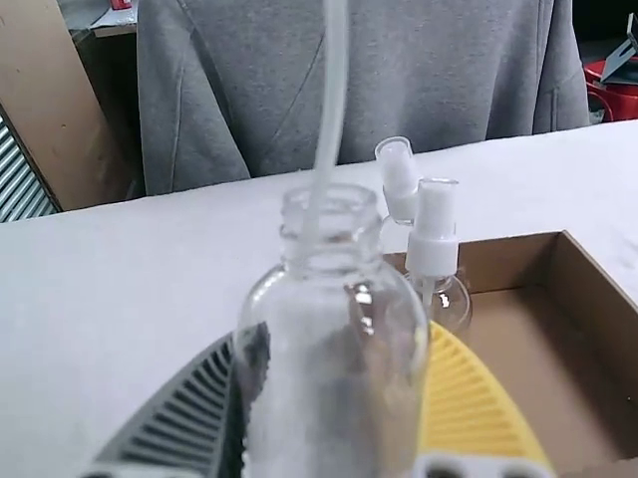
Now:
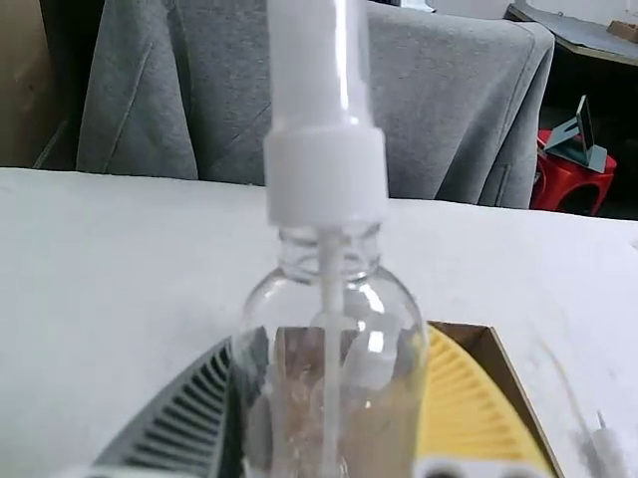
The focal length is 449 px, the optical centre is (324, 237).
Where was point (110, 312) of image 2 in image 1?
[195, 299]
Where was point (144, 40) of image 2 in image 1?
[175, 67]
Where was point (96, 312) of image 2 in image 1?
[183, 301]
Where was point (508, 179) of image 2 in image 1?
[558, 104]
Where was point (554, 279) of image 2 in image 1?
[626, 180]
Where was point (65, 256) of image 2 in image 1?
[149, 263]
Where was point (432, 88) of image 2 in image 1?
[451, 30]
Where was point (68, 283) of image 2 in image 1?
[156, 284]
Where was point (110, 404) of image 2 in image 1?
hidden
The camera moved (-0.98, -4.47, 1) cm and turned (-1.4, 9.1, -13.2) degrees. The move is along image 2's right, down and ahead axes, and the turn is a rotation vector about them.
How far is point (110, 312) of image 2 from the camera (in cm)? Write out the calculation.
Same point in image 1: (195, 299)
Lens distortion: small
Without the rotation = (195, 299) rotated by (1.4, -9.1, 13.2) degrees = (104, 250)
Disparity in y = 250 - 312 = -62 px
Pixels from centre = 250 - 237 = 13 px
Depth = (focal length * move down - pixels from centre * move ahead) / disparity = (449 * (-4.47) - 13 * 1) / (-62) = (-2007.03 - 13) / (-62) = -2020.03 / (-62) = 32.6 cm
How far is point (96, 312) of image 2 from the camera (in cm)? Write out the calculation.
Same point in image 1: (183, 301)
Lens distortion: small
Without the rotation = (183, 301) rotated by (1.4, -9.1, 13.2) degrees = (90, 249)
Disparity in y = 249 - 312 = -63 px
Pixels from centre = 249 - 237 = 12 px
Depth = (focal length * move down - pixels from centre * move ahead) / disparity = (449 * (-4.47) - 12 * 1) / (-63) = (-2007.03 - 12) / (-63) = -2019.03 / (-63) = 32.0 cm
